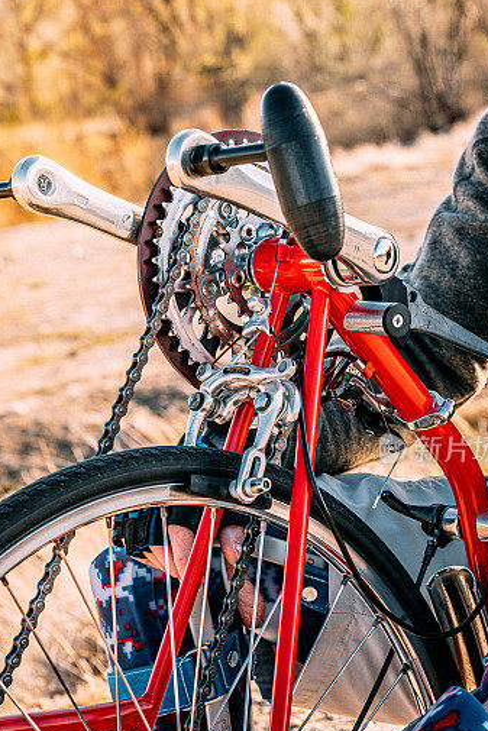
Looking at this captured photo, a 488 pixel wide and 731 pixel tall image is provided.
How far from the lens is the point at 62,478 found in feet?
3.80

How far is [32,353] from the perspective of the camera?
612 centimetres

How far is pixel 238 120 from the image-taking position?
1699 centimetres

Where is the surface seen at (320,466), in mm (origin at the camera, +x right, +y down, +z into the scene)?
(115, 152, 1723)

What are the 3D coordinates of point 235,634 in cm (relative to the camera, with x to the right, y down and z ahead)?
(-1, 36, 152)

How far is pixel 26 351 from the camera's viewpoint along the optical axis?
6203mm

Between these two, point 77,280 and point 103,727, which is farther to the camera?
point 77,280

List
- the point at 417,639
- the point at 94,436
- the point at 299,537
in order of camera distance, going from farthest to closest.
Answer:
the point at 94,436 → the point at 417,639 → the point at 299,537

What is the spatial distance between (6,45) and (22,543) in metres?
20.2

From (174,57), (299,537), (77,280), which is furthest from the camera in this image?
(174,57)

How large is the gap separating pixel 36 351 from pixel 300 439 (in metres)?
4.99

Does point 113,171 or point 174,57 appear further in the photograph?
point 174,57

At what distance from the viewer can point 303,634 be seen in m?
1.55

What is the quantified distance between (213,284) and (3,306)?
5909 millimetres

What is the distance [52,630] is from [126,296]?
424 centimetres

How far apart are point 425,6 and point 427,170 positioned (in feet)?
19.3

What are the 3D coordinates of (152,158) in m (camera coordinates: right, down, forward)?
(-1.17, -2.64, 14.91)

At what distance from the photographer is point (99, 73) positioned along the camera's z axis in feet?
60.4

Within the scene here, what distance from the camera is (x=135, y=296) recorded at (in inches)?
273

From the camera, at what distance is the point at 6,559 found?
3.65 ft

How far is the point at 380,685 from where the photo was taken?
156cm

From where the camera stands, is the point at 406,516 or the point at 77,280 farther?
the point at 77,280

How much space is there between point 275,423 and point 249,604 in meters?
0.31
